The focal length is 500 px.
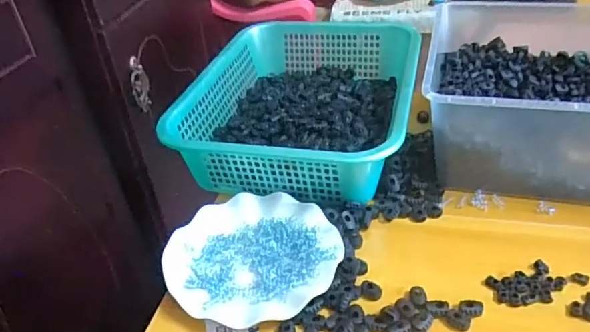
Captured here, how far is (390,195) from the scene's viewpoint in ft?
2.001

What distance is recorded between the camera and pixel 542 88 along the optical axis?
704 millimetres

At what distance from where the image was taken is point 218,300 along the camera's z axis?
1.637 feet

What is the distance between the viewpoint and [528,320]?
46.4 centimetres

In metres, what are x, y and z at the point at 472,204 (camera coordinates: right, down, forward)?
(0.209, 0.045, 0.591)

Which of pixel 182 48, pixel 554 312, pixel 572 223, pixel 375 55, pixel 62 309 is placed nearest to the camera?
pixel 554 312

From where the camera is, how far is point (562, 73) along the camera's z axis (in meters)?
0.708

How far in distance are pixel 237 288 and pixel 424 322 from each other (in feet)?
0.614

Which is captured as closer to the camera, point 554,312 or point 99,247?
point 554,312

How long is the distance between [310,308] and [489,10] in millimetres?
912

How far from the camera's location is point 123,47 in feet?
2.418

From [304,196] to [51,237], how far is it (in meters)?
0.367

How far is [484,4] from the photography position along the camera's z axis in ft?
3.686

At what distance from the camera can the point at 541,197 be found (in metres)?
0.583

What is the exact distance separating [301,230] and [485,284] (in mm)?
198

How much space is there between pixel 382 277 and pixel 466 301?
8.5 centimetres

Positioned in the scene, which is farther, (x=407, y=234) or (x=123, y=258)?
(x=123, y=258)

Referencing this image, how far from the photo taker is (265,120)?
28.24 inches

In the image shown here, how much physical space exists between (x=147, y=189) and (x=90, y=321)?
0.740 ft

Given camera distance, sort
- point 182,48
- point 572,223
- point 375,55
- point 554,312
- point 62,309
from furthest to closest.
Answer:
1. point 182,48
2. point 375,55
3. point 62,309
4. point 572,223
5. point 554,312

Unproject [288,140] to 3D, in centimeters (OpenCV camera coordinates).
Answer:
(-0.8, -3.4, 66.4)

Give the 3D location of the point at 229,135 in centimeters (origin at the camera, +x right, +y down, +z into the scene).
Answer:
(-9.5, -4.4, 72.5)
